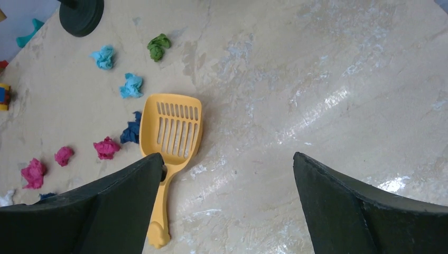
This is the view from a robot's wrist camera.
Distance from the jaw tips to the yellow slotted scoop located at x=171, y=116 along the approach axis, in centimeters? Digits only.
18.6

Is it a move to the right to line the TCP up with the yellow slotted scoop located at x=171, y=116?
No.

